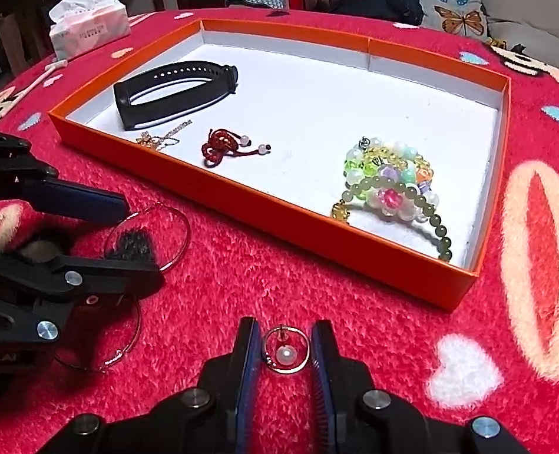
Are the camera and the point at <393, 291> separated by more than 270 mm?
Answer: No
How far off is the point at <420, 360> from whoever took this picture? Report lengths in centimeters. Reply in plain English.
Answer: In this image, the depth of the point at <420, 360> is roughly 12.7 cm.
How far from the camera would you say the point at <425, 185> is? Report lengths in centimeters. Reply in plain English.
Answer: From the viewpoint of this photo, the point at <425, 185> is 17.3 cm away.
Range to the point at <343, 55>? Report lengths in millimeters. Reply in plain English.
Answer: From where the picture was taken, the point at <343, 55> is about 279 mm away.
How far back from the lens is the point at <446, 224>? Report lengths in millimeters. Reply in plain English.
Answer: The camera sees the point at <446, 224> at a depth of 167 mm.
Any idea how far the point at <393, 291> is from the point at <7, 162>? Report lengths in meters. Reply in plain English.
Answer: As the crow flies, the point at <393, 291> to the point at <7, 162> is 0.187 m.
